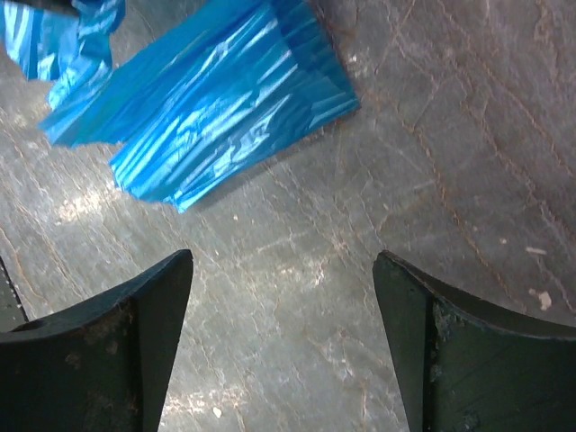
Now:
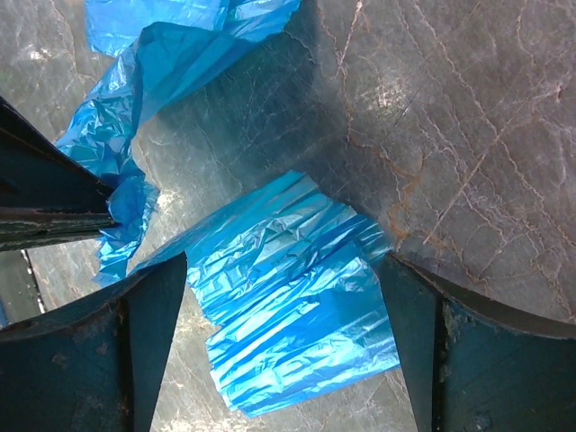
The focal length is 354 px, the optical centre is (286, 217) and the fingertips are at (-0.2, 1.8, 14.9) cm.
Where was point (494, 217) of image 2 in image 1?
[426, 63]
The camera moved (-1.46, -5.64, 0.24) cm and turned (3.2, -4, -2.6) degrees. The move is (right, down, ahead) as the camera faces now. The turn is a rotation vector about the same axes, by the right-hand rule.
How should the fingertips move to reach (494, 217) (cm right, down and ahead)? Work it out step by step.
In image 1: (426, 63)
Lens distortion: small
Corrected for the turn = (426, 63) rotated by (-3.2, 4, 2.6) degrees = (458, 89)
Disparity in y = 89 - 217 = -128 px
Pixels from centre = 89 - 217 = -128 px
Depth = (focal length * move down - pixels from centre * move ahead) / disparity = (354 * (-5.64) - (-128) * 0.24) / (-128) = (-1996.56 - (-30.72)) / (-128) = -1965.84 / (-128) = 15.4 cm
Right of the camera ~ 9.2 cm
Down from the camera ~ 0.0 cm
Offset = (right, down, depth) - fingertips = (9.2, 0.0, 15.4) - (-0.2, 1.8, 14.9) = (9.4, -1.8, 0.5) cm
Between the fingers? no
